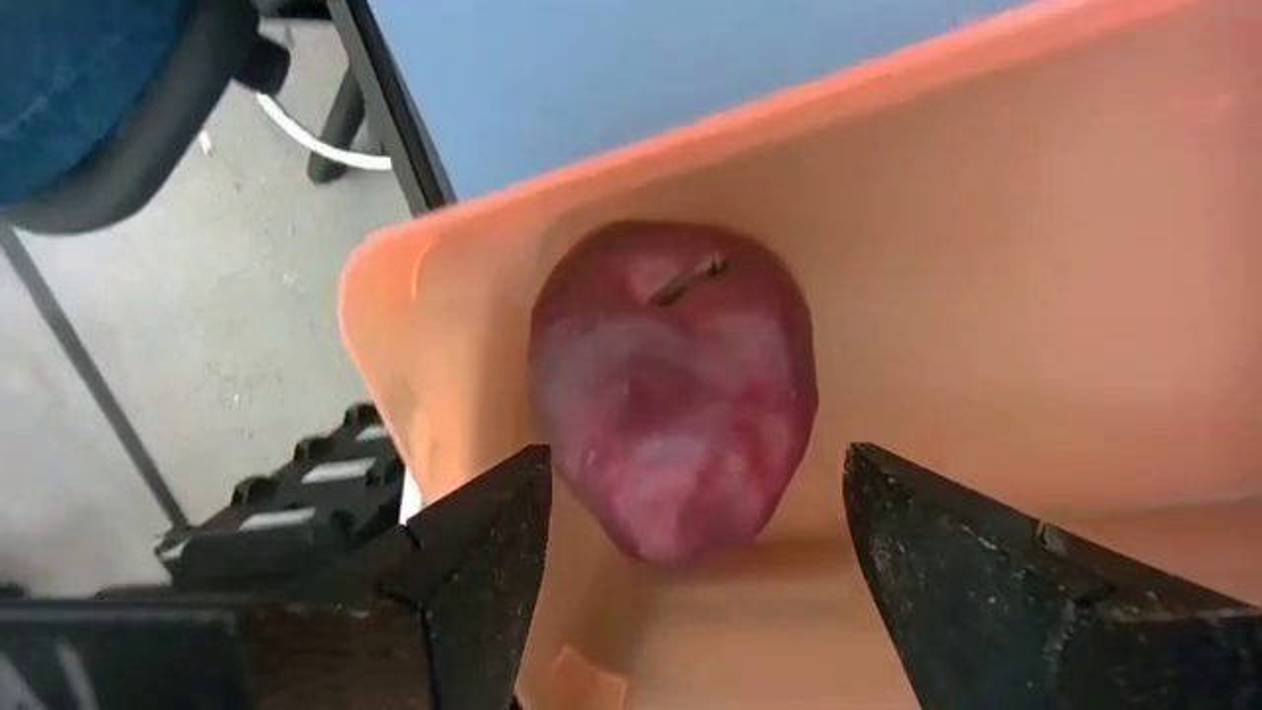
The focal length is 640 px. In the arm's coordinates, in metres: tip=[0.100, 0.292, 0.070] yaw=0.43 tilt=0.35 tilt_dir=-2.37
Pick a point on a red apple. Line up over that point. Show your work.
Red apple: at (671, 397)
Where the gripper would land: (732, 379)
Error right in the image ≈ -0.012 m
Error up in the image ≈ -0.004 m
Image right, in the arm's axes = (cos(yaw), sin(yaw)) = (cos(0.43), sin(0.43)) = (0.909, 0.417)
Image up, in the arm's axes = (-sin(yaw), cos(yaw)) = (-0.417, 0.909)
Move = error right × image right + error up × image up = -0.012 × (0.909, 0.417) + (-0.004) × (-0.417, 0.909) = (-0.009, -0.009) m
Goal = tip + move = (0.100, 0.292) + (-0.009, -0.009) = (0.091, 0.283) m
Distance to move = √((-0.009)² + (-0.009)²) = 0.013 m
Already lined up (within 0.02 m)? 0.013 < 0.02, so yes
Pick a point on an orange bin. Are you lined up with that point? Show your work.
Orange bin: at (986, 259)
Where the gripper would land: (732, 379)
Error right in the image ≈ 0.051 m
Error up in the image ≈ 0.020 m
Image right, in the arm's axes = (cos(yaw), sin(yaw)) = (cos(0.43), sin(0.43)) = (0.909, 0.417)
Image up, in the arm's axes = (-sin(yaw), cos(yaw)) = (-0.417, 0.909)
Move = error right × image right + error up × image up = 0.051 × (0.909, 0.417) + 0.020 × (-0.417, 0.909) = (0.038, 0.039) m
Goal = tip + move = (0.100, 0.292) + (0.038, 0.039) = (0.138, 0.331) m
Distance to move = √(0.038² + 0.039²) = 0.054 m
Lined up (within 0.02 m)? 0.054 ≥ 0.02, so no
